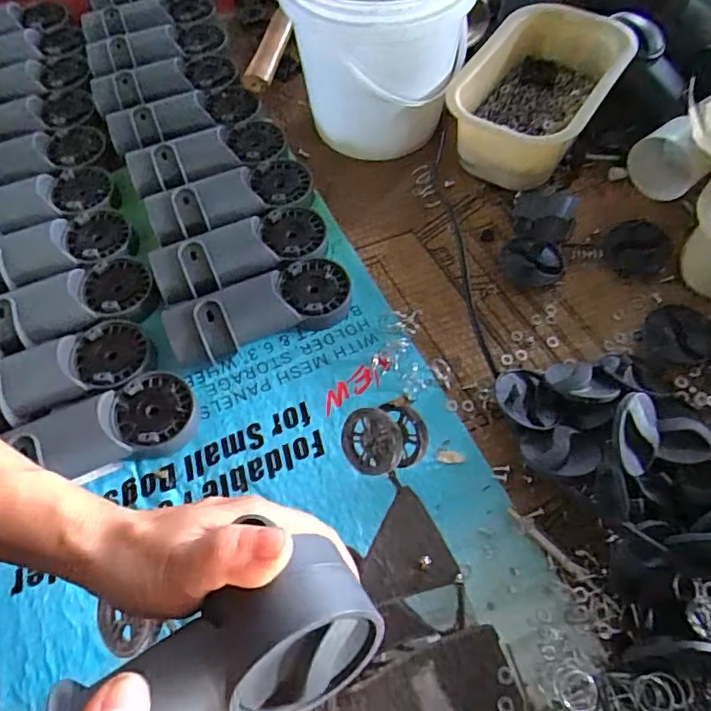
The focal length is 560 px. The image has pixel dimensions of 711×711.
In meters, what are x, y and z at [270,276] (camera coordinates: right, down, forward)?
(-0.076, -0.070, 0.494)

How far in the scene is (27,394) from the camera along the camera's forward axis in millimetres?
447

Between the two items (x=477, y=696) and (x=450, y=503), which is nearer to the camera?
(x=477, y=696)

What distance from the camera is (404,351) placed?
0.476m

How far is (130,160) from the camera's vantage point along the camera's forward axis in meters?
0.566

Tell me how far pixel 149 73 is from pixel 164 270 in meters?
0.283

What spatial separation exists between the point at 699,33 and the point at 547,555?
0.623m

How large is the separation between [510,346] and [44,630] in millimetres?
420

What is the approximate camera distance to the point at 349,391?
0.471m

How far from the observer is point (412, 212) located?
22.33 inches

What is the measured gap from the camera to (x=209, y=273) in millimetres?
489

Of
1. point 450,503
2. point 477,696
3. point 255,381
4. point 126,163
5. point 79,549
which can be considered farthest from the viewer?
point 126,163

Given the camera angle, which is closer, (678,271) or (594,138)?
(678,271)

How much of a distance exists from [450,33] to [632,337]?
0.313 metres

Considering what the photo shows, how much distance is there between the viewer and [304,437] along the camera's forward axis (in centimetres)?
45.4

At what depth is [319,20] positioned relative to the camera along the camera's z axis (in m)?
0.460

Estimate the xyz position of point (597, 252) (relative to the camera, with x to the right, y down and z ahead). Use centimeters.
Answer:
(22.9, -9.7, 52.9)

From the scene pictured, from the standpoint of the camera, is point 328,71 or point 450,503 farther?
point 328,71

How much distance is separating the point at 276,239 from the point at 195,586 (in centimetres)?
36.6

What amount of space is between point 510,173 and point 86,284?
420 millimetres

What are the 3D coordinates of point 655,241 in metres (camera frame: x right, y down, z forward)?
(0.282, -0.107, 0.527)

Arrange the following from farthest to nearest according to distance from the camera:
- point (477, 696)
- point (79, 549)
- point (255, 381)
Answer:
point (255, 381), point (477, 696), point (79, 549)

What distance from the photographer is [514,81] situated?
0.606 m
